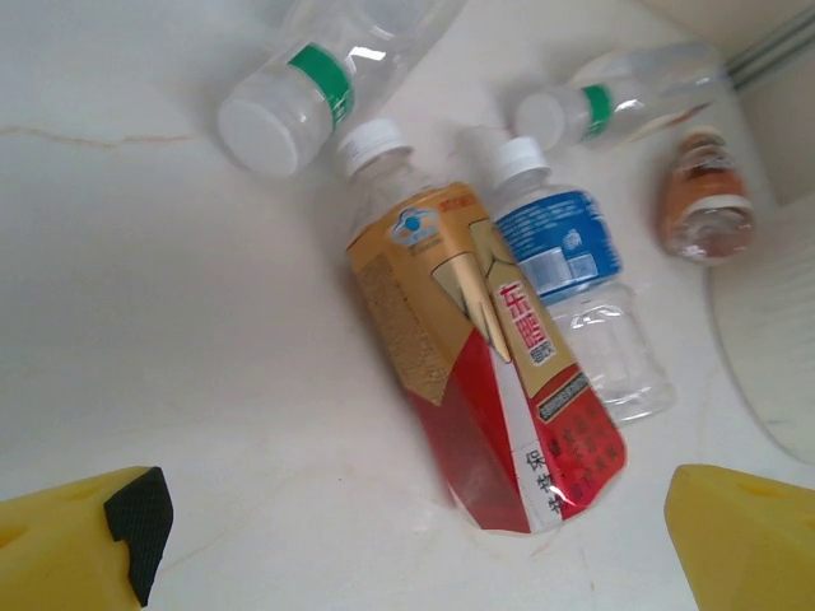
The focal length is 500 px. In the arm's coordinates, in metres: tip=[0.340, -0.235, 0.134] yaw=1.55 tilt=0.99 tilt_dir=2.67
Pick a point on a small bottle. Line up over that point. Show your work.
Small bottle: at (706, 215)
Where the gripper would land: (244, 506)
Gap right in the image ≈ 0.296 m
Gap up in the image ≈ 0.197 m
Image right, in the arm's axes = (cos(yaw), sin(yaw)) = (cos(1.55), sin(1.55)) = (0.021, 1.000)
Image up, in the arm's axes = (-sin(yaw), cos(yaw)) = (-1.000, 0.021)
Move = gap right × image right + gap up × image up = 0.296 × (0.021, 1.000) + 0.197 × (-1.000, 0.021) = (-0.191, 0.300) m
Target = tip + move = (0.340, -0.235) + (-0.191, 0.300) = (0.149, 0.065) m
Distance to move = √((-0.191)² + 0.300²) = 0.356 m
Already lined up (within 0.02 m)? 0.356 ≥ 0.02, so no
